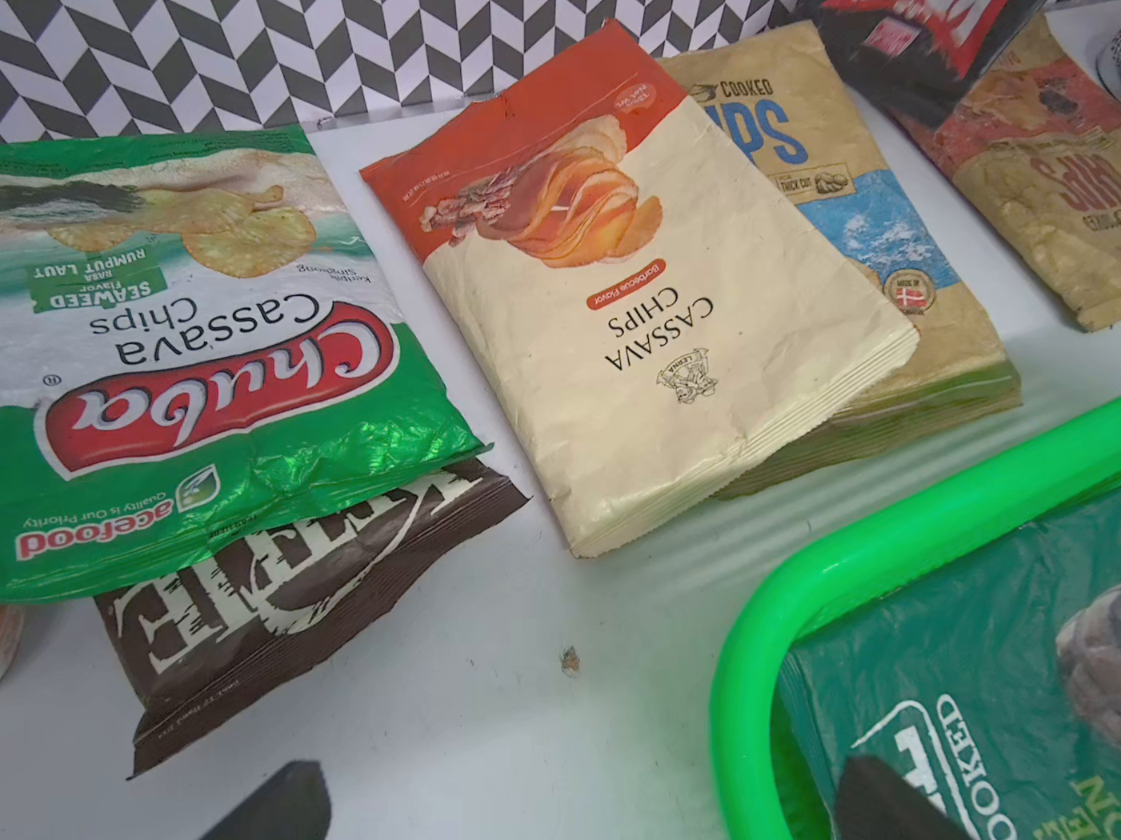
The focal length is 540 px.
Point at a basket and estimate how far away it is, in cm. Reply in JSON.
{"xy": [843, 570], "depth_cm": 17.7}
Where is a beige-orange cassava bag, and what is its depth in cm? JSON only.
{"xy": [673, 327], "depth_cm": 29.3}
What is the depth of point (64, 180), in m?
0.318
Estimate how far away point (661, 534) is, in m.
0.282
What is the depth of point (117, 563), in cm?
20.0
